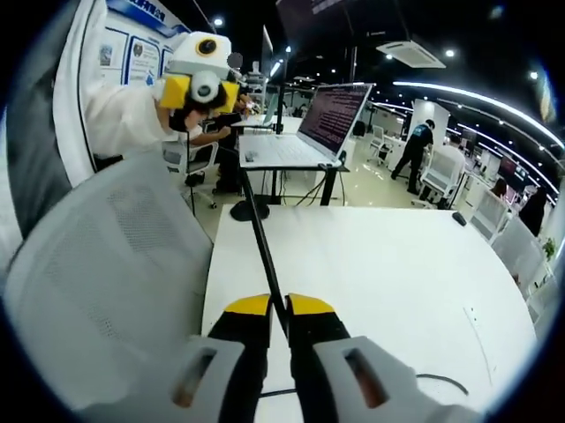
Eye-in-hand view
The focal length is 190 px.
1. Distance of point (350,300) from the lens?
Approx. 11.7 in.
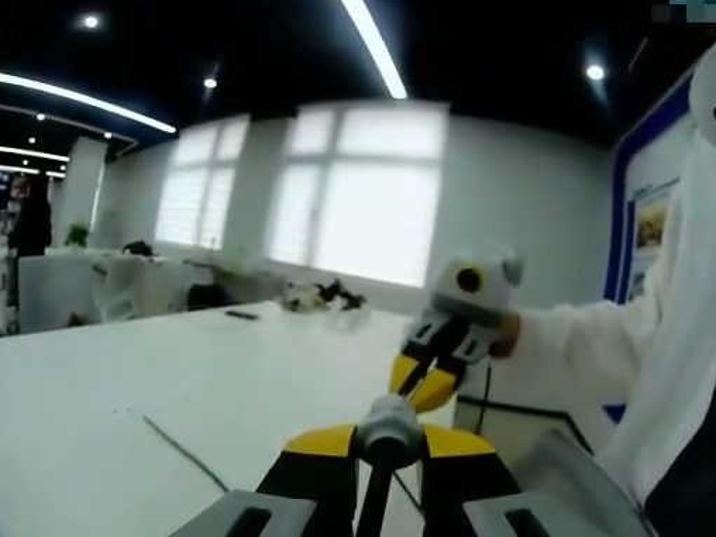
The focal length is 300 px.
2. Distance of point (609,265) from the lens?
Approx. 70.8 in.
